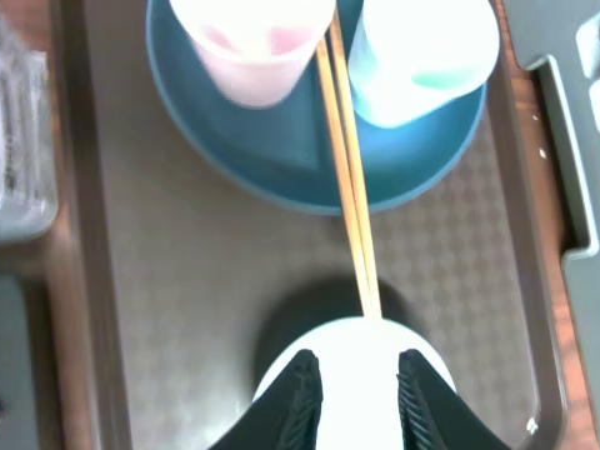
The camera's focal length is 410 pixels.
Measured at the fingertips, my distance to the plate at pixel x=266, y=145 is 8in.
